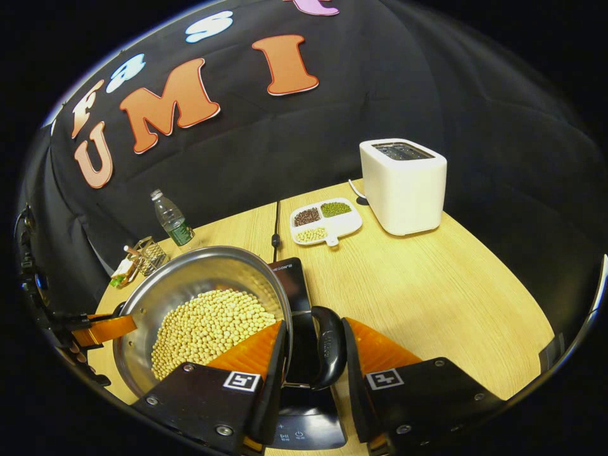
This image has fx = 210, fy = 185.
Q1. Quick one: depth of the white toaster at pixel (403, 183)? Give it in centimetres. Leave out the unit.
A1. 27.2

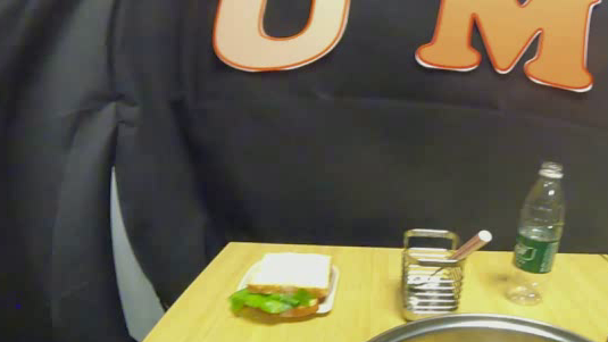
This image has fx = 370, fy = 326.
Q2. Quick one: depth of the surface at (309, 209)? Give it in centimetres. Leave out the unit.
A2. 78.2

